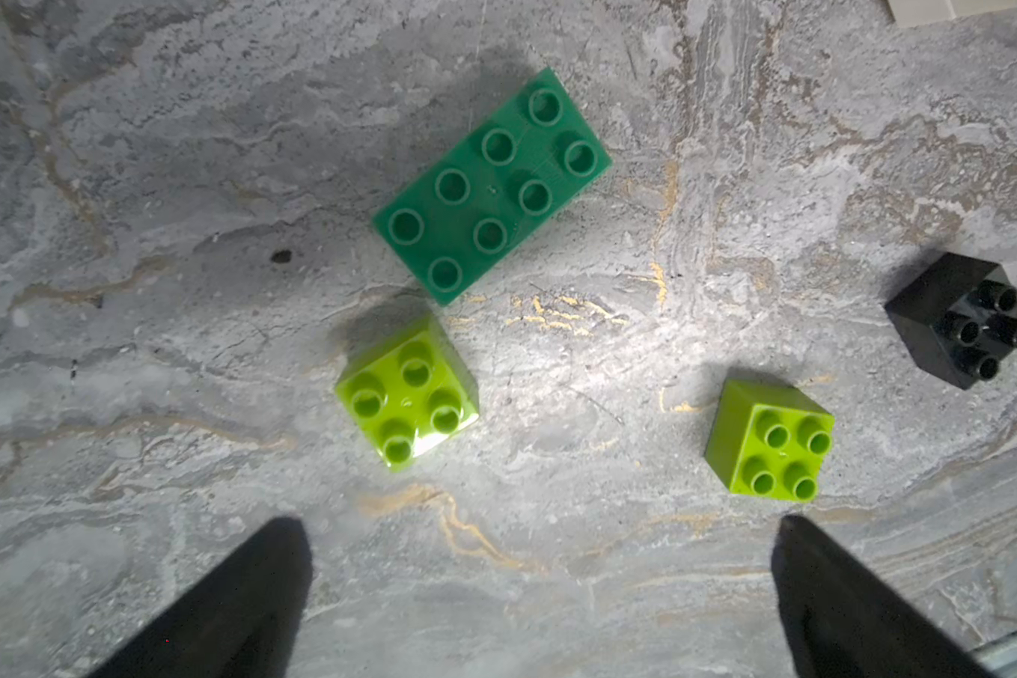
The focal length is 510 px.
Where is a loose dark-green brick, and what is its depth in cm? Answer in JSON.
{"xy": [493, 185], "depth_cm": 13.6}
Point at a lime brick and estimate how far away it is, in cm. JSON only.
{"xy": [407, 393], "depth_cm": 14.5}
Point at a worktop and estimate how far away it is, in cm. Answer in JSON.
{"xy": [66, 71], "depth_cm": 13.3}
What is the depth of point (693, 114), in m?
0.160
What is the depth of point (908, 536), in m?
0.209
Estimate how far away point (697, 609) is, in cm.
20.0
